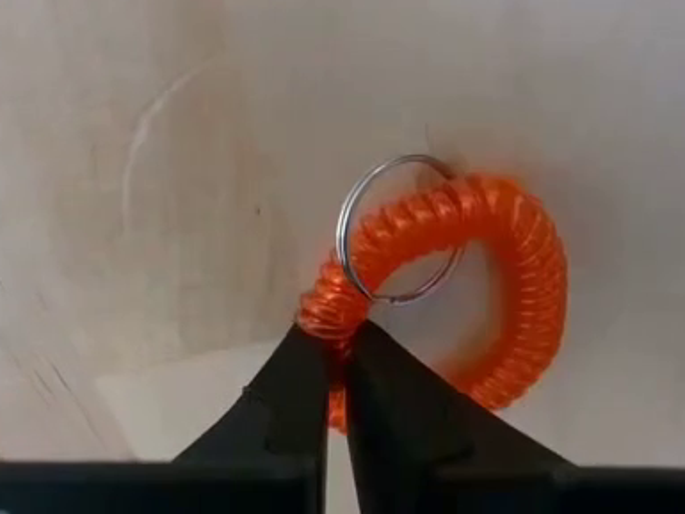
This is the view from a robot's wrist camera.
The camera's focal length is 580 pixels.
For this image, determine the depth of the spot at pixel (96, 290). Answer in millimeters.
Depth: 95 millimeters.
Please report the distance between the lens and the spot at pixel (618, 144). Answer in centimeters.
The depth is 9.6 centimeters.
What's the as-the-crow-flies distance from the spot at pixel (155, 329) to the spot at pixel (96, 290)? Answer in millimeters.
Best guess: 12 millimeters.
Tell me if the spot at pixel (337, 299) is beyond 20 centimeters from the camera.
Nope.
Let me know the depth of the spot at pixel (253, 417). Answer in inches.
Looks like 2.6 inches.
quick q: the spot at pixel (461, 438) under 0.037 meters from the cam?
Nope.
